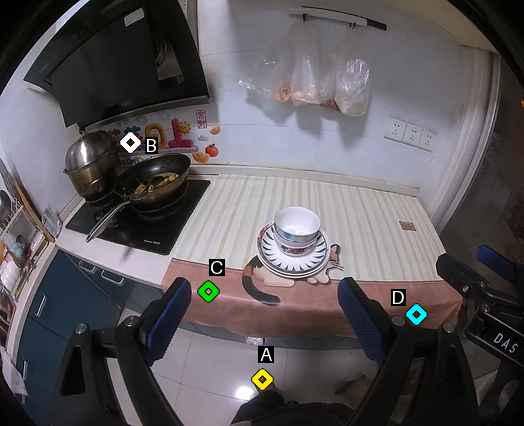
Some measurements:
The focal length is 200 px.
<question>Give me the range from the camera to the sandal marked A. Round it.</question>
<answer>86 cm.</answer>
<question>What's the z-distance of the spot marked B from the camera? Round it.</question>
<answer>80 cm.</answer>
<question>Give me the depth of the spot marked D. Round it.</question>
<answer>42 cm.</answer>
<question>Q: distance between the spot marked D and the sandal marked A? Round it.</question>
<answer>87 cm.</answer>
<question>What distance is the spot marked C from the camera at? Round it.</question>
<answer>48 cm.</answer>
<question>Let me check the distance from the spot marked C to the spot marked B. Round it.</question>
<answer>87 cm.</answer>
